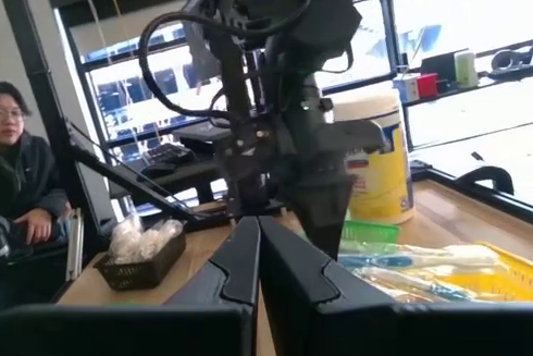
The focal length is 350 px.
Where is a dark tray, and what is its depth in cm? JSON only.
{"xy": [136, 275], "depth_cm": 55.8}
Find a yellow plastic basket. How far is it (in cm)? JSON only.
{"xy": [532, 283], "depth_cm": 30.6}
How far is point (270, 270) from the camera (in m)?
0.085
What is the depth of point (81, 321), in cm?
3.4
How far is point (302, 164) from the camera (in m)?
0.295
